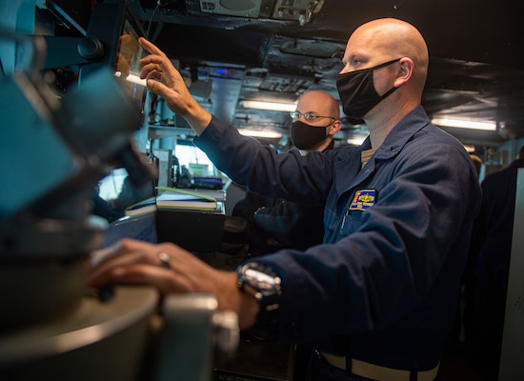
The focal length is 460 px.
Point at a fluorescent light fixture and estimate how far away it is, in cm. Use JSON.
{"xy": [464, 124], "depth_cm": 326.6}
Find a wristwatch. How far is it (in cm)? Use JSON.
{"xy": [261, 290], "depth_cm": 48.2}
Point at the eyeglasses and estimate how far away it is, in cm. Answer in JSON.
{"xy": [310, 116], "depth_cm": 133.4}
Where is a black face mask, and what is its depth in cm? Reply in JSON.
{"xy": [360, 90], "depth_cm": 87.2}
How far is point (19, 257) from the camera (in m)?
0.355
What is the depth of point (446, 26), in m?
1.176
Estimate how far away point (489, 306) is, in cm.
175.2
